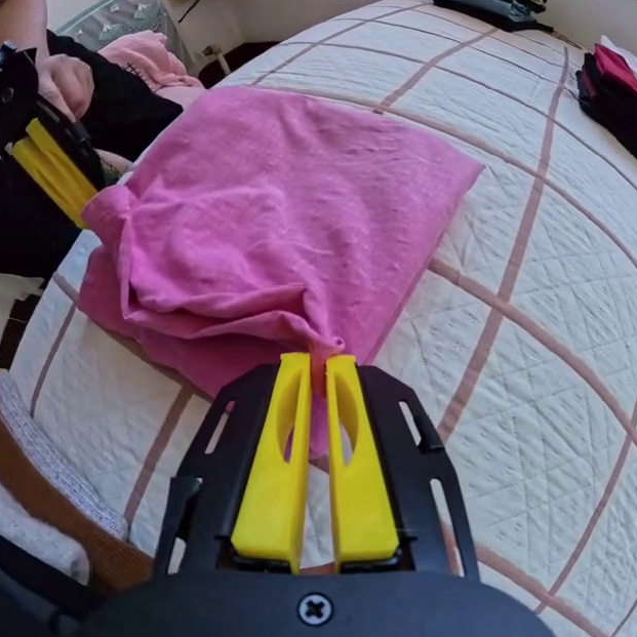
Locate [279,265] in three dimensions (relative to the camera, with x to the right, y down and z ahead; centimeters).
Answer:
(-2.6, -3.7, 19.9)

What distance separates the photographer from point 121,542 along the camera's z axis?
15.3 centimetres

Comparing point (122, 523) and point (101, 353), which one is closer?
point (122, 523)

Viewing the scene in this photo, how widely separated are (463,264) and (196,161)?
0.255m

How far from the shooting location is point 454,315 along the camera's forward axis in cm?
20.8

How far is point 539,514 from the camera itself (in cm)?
14.9

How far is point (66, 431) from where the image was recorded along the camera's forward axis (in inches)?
8.44

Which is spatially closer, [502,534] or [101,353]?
[502,534]

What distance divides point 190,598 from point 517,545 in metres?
0.245

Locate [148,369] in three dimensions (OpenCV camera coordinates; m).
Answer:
(-0.147, 0.037, 0.221)

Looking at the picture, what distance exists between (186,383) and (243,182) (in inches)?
6.94

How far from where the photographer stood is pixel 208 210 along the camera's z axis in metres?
0.223

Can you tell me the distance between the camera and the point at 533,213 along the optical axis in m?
0.233

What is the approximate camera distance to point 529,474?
0.532ft

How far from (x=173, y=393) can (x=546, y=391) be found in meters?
0.303

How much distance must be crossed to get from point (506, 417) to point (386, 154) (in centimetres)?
23.9

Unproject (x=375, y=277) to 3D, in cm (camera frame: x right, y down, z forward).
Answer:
(3.9, -2.9, 19.8)

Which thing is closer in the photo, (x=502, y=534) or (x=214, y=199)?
(x=502, y=534)

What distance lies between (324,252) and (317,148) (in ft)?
0.398

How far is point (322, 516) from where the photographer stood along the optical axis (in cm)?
16.9

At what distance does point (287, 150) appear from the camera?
252 millimetres
